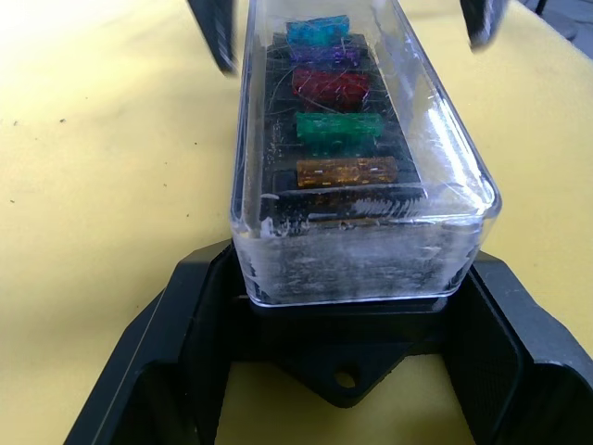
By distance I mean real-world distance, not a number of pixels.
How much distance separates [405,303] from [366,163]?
0.03 metres

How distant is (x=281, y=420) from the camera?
0.08 meters

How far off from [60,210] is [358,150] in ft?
0.34

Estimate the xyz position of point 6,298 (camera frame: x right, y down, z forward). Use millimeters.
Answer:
(-79, 22, 98)

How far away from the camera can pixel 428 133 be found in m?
0.07

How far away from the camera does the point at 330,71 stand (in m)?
0.09

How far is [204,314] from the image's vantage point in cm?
6.3

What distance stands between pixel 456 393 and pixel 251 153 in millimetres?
68

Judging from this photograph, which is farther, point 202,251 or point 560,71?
point 560,71

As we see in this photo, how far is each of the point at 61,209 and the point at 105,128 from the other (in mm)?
44

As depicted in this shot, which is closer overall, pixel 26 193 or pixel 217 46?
pixel 217 46

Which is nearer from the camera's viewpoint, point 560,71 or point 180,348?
point 180,348

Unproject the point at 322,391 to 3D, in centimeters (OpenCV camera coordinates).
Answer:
(0.6, 3.5, 7.3)

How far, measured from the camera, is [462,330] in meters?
0.07

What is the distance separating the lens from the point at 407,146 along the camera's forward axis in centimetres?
6.9

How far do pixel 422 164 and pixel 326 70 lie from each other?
0.04 m

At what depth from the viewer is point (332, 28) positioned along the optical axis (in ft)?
0.34

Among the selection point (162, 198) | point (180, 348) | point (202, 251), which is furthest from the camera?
point (162, 198)

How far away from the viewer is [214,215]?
4.37 inches

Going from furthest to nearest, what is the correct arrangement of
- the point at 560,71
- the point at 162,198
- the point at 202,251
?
the point at 560,71
the point at 162,198
the point at 202,251

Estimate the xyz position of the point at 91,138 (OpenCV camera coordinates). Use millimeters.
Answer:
(-82, -32, 144)

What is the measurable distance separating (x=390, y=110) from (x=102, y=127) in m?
0.12

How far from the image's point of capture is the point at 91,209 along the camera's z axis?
0.386ft
